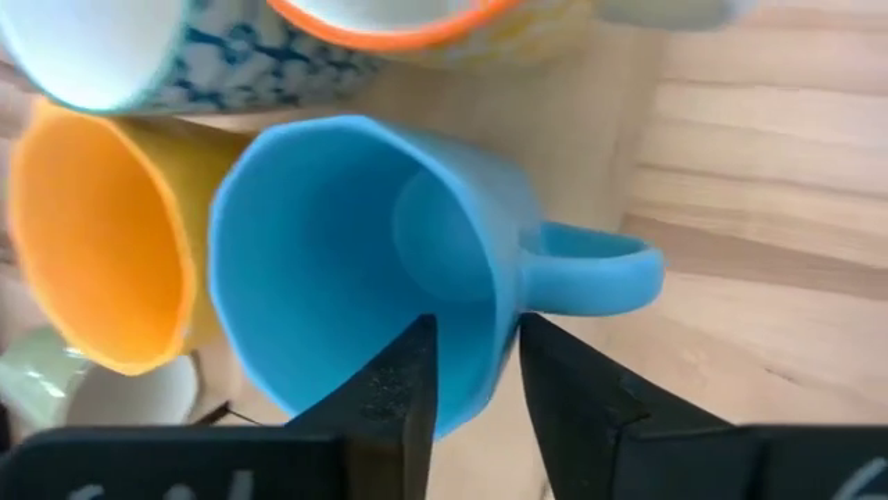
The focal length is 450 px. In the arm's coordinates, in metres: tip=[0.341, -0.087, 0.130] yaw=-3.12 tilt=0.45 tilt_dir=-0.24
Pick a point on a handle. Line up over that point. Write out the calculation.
Handle: at (590, 272)
Where the gripper would land: (575, 229)
Error right in the picture ~ 0.022 m
Error up in the picture ~ 0.014 m (as if seen from straight overhead; perspective puts the point's pixel below the landing spot)
Picture right, in the arm's axes = (cos(yaw), sin(yaw)) = (cos(-3.12), sin(-3.12)) = (-1.000, -0.022)
Picture up, in the arm's axes = (-sin(yaw), cos(yaw)) = (0.022, -1.000)
Move = error right * picture right + error up * picture up = 0.022 * (-1.000, -0.022) + 0.014 * (0.022, -1.000) = (-0.022, -0.014) m
New position = tip + move = (0.341, -0.087) + (-0.022, -0.014) = (0.319, -0.101) m
Length of the move = sqrt((-0.022)**2 + (-0.014)**2) = 0.026 m
Lined up already (within 0.02 m)? 0.026 >= 0.02, so no
